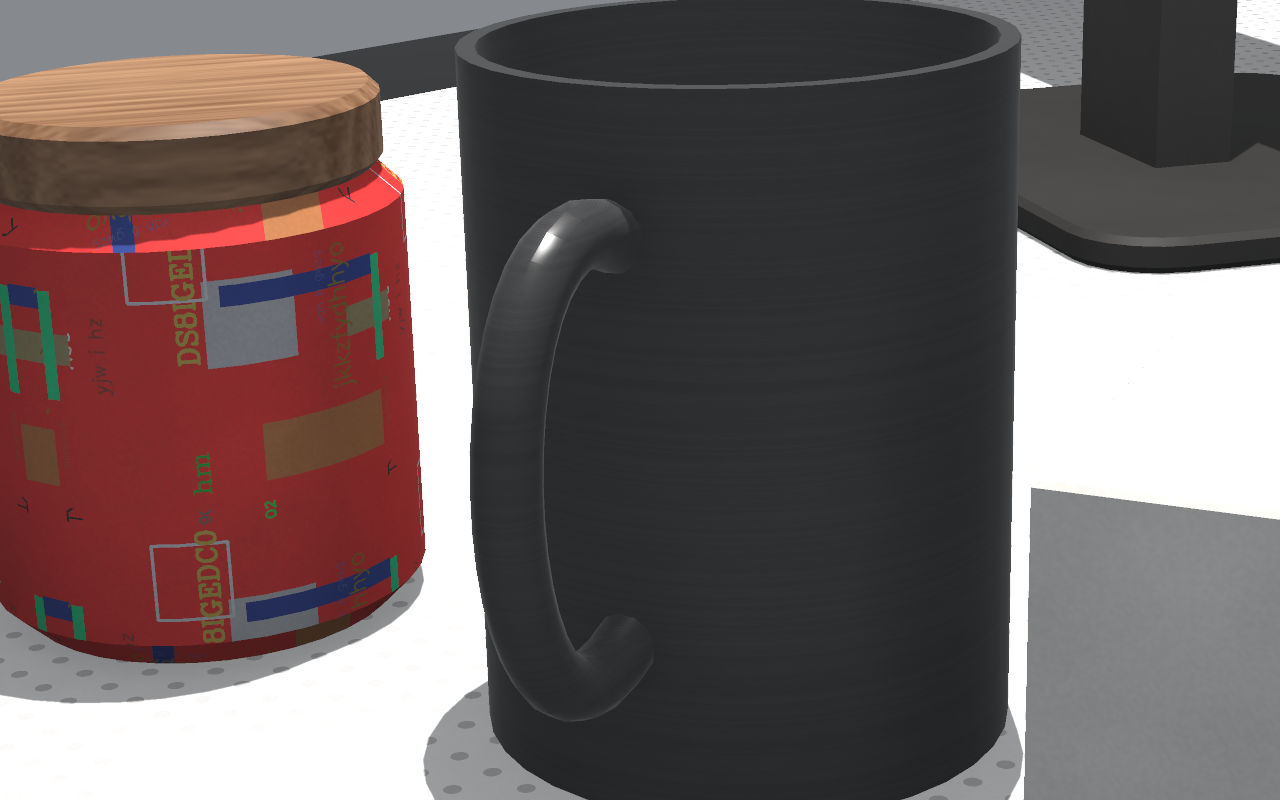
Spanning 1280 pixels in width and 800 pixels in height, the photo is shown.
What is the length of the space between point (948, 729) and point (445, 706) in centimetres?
8.7

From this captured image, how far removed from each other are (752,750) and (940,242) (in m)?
0.08

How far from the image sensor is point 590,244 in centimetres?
32.4

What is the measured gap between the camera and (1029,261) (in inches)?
26.46

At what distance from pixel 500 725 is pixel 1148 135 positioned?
0.41 meters

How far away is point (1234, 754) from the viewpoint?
0.935ft

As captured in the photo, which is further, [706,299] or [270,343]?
[270,343]

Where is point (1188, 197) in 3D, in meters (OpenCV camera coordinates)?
(0.159, -0.059, 0.697)

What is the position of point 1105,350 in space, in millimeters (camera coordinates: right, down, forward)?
(114, -12, 589)

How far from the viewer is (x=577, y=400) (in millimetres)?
351

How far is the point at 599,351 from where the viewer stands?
346 mm

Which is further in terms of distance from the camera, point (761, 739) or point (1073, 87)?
point (1073, 87)

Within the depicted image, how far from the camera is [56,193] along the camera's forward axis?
399 millimetres

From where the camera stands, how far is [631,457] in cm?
34.9

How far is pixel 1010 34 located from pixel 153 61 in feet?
0.57

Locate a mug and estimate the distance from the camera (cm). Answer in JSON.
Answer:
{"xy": [743, 391], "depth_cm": 34.2}

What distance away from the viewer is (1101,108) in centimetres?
76.7
